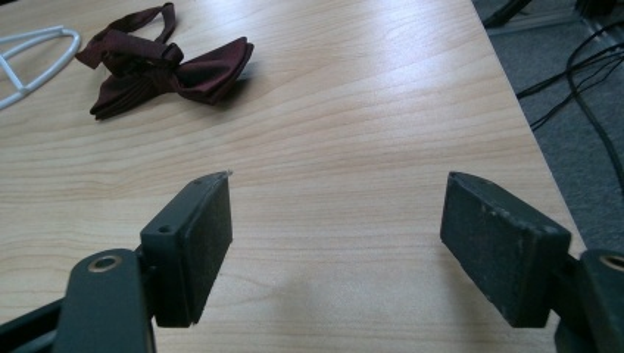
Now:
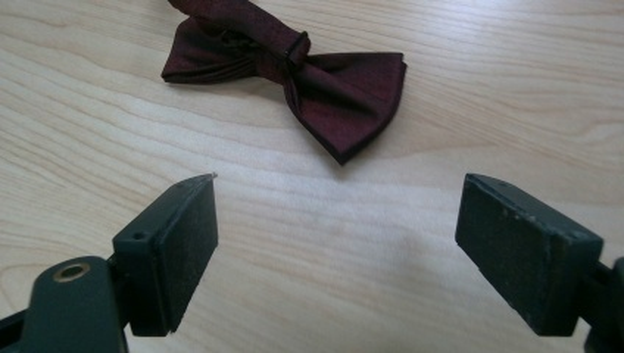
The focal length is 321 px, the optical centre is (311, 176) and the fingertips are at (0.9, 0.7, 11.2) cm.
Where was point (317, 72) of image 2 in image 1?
[189, 64]
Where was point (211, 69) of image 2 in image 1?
[123, 94]
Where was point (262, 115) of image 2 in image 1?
[166, 112]
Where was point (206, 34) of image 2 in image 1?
[118, 77]
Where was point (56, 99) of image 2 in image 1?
[17, 161]
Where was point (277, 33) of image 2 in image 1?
[153, 47]
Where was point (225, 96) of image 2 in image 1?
[139, 112]
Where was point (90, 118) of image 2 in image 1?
[42, 161]
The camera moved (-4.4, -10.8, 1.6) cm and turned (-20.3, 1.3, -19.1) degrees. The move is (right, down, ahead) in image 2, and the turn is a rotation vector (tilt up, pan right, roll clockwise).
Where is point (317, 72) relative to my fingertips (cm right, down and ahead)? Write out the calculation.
In image 1: (189, 64)
Lens distortion: small
With the camera's turn undone = (189, 64) rotated by (20.3, -1.3, 19.1) degrees = (226, -138)
Parallax in y = -138 - 72 = -210 px
Pixels from centre = -138 - 176 = -314 px
Depth = (focal length × move down - pixels from centre × move ahead) / parallax = (321 × (-10.8) - (-314) × 1.6) / (-210) = (-3466.8 - (-502.4)) / (-210) = -2964.4 / (-210) = 14.1 cm
Right of the camera = (x - centre x) × depth / focal length = (317 - 311) × 14.1 / 321 = 0.3 cm
Down from the camera = (y - centre y) × depth / focal length = (72 - 176) × 14.1 / 321 = -4.6 cm
Offset = (right, down, depth) - fingertips = (0.3, -4.6, 14.1) - (0.9, 0.7, 11.2) = (-0.6, -5.3, 2.9) cm
Between the fingers? no
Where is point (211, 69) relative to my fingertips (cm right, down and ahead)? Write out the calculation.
In image 1: (123, 94)
Lens distortion: small
With the camera's turn undone = (123, 94) rotated by (20.3, -1.3, 19.1) degrees = (138, -125)
Parallax in y = -125 - 69 = -194 px
Pixels from centre = -125 - 176 = -301 px
Depth = (focal length × move down - pixels from centre × move ahead) / parallax = (321 × (-10.8) - (-301) × 1.6) / (-194) = (-3466.8 - (-481.6)) / (-194) = -2985.2 / (-194) = 15.4 cm
Right of the camera = (x - centre x) × depth / focal length = (211 - 311) × 15.4 / 321 = -4.8 cm
Down from the camera = (y - centre y) × depth / focal length = (69 - 176) × 15.4 / 321 = -5.1 cm
Offset = (right, down, depth) - fingertips = (-4.8, -5.1, 15.4) - (0.9, 0.7, 11.2) = (-5.7, -5.8, 4.2) cm
Between the fingers? no
